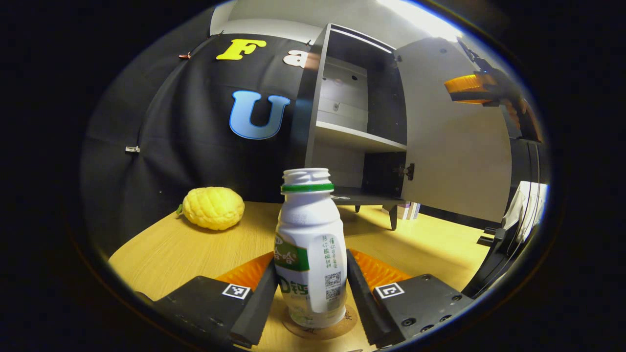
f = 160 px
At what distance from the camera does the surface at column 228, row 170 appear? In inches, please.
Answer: 26.9
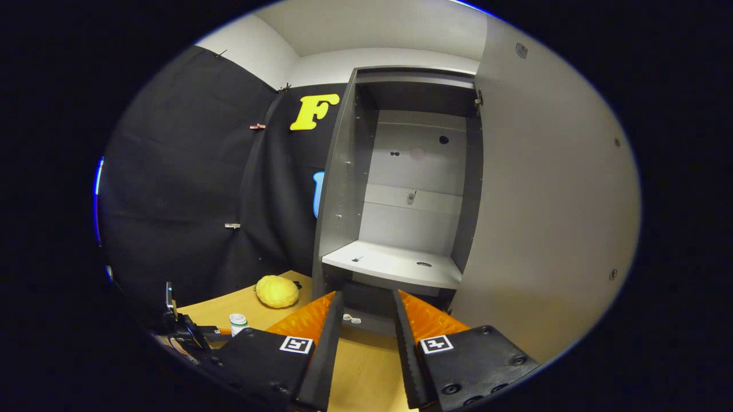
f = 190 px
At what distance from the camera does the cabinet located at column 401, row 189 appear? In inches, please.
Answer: 24.3
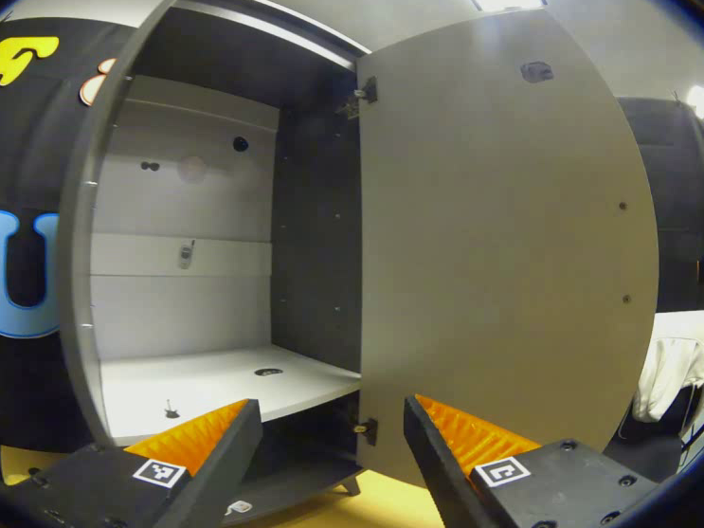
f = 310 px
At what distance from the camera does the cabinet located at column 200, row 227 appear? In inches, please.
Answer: 19.0
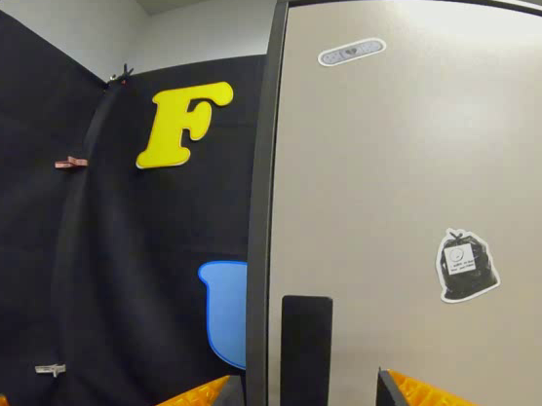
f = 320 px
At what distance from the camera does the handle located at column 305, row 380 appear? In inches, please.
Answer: 7.0
